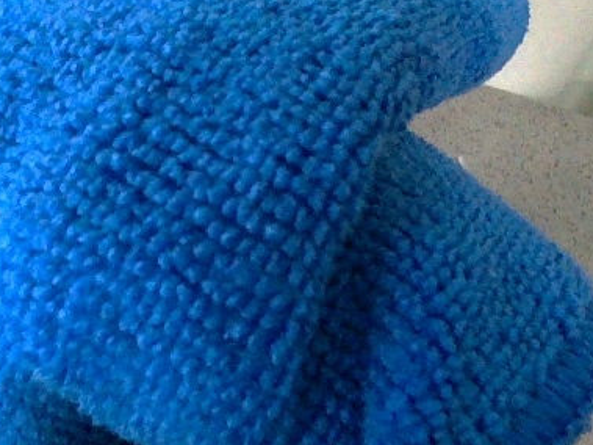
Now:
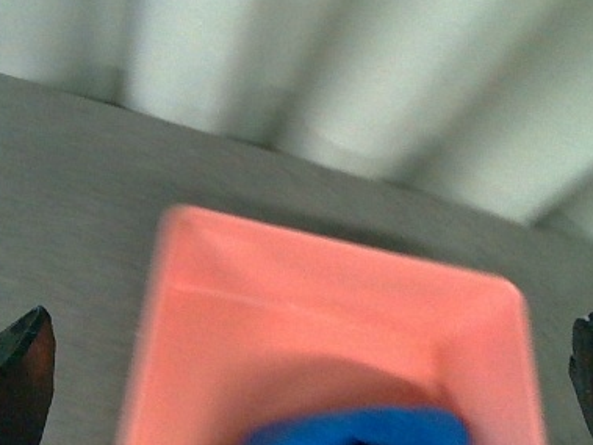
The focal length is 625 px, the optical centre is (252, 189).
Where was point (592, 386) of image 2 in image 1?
on the gripper
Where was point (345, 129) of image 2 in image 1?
out of view
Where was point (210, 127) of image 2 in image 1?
out of view
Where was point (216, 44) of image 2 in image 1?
out of view
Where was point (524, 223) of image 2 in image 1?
out of view
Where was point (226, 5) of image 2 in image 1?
out of view
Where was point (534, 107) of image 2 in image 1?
out of view
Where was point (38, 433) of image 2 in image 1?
on the gripper
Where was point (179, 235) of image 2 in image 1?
out of view
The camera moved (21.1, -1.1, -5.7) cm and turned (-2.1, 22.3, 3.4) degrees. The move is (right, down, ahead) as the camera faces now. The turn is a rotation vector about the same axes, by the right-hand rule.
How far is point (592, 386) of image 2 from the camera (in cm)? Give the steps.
Same point in image 1: it moves with the camera, so can't triangulate
Depth by eye ~ 9.5 cm
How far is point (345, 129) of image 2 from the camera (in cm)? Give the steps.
Same point in image 1: out of view, so can't triangulate
Depth by eye ~ 50.2 cm
